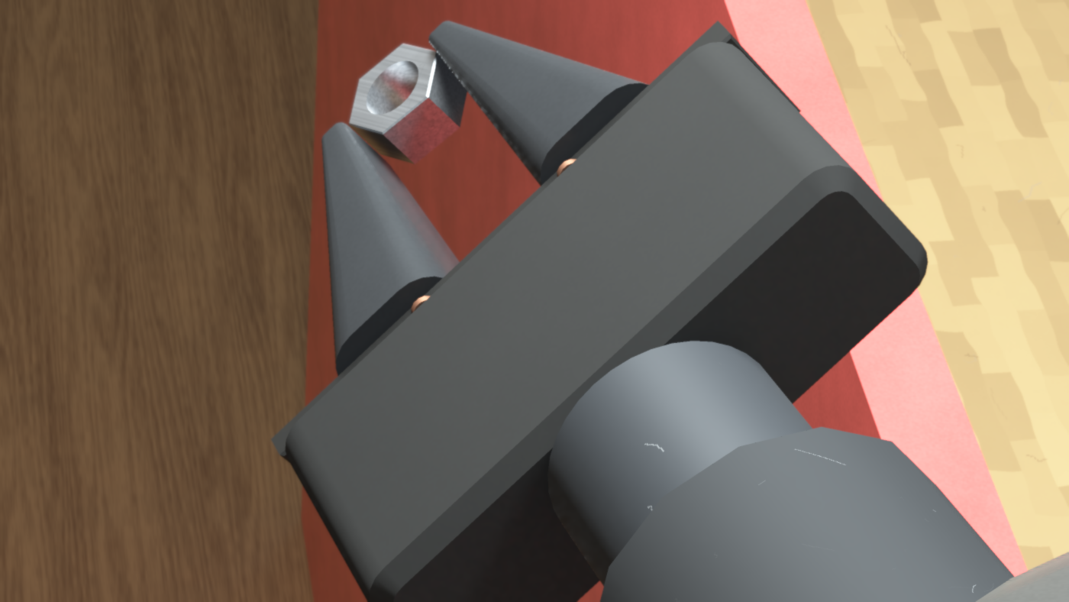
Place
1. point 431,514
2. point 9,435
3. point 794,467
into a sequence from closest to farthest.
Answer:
point 794,467 < point 431,514 < point 9,435

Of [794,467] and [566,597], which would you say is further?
[566,597]

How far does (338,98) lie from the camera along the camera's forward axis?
5.175 ft

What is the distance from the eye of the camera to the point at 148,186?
7.030 feet

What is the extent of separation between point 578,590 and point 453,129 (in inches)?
4.42

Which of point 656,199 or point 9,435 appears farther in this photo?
point 9,435

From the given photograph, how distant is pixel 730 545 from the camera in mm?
420

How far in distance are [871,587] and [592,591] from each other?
0.55m

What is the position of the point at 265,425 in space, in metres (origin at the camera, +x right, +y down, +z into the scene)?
(-0.175, 0.081, 1.970)

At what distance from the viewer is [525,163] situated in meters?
0.53

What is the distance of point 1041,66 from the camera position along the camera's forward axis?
3.631ft

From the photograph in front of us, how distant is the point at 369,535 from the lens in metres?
0.48

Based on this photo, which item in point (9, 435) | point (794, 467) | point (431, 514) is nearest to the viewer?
point (794, 467)

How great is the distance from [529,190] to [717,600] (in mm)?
616

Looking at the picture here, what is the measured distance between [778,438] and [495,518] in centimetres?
6.2

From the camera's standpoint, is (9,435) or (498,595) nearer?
(498,595)

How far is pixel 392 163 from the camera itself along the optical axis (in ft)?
4.52

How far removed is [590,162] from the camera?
0.50 m

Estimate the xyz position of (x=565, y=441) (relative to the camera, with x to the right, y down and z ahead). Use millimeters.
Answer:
(5, 22, 468)

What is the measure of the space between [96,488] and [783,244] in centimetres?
148.3

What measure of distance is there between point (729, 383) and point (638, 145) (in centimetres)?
5.5

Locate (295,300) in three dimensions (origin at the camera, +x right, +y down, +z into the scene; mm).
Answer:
(-162, 0, 2064)

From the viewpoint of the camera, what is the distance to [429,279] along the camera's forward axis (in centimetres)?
52.0
